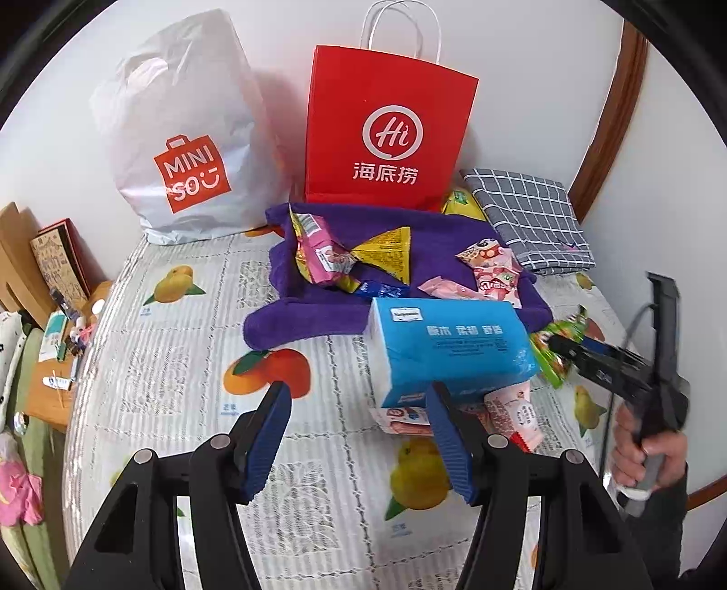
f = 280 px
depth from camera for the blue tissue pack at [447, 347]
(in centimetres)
21.5 centimetres.
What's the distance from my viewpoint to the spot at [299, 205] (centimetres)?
38.3 centimetres.
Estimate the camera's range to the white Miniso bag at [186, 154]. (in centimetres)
26.1 centimetres.
